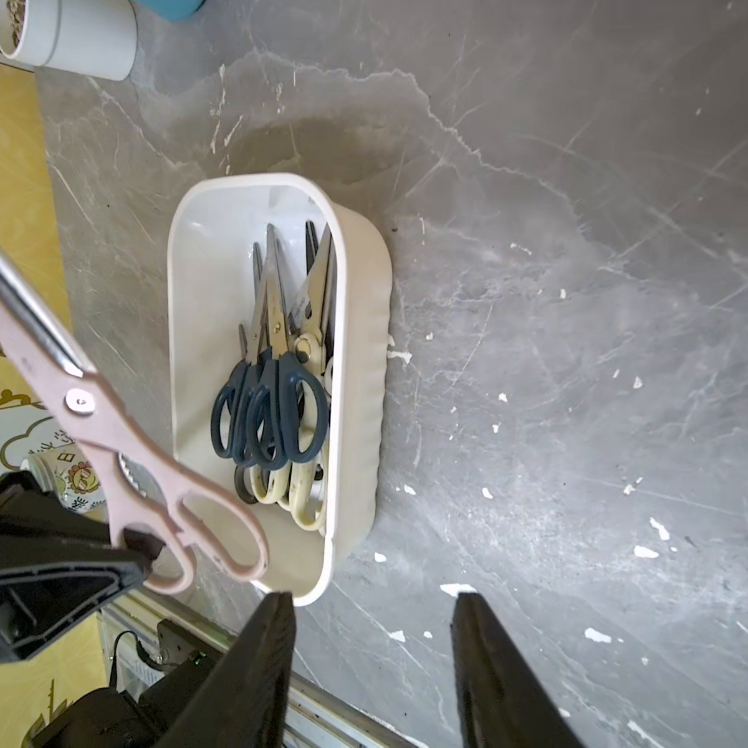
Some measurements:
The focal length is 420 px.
Input: Looking through the gripper camera, what's the vertical distance between the gripper's aim line and the white storage box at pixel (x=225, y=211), in millimetres? Reply in plain English.
Output: Should be 53 millimetres up.
Input: Am I, at my fingertips, closer than 100 millimetres to the pink scissors at pixel (x=96, y=427)? True or false?
Output: false
Input: The gripper tips — how far from the blue-handled scissors at pixel (x=275, y=424), in millimetres? Reply in plain English.
Output: Approximately 196 millimetres.
Input: What's the camera depth reading for the white storage box, in millimetres? Reply in plain English.
Output: 292 millimetres from the camera.
Input: How big is the sideways gap from the hand to the white storage box, and which way, in millimetres? Reply in plain English.
Output: I'd say 100 millimetres to the left.
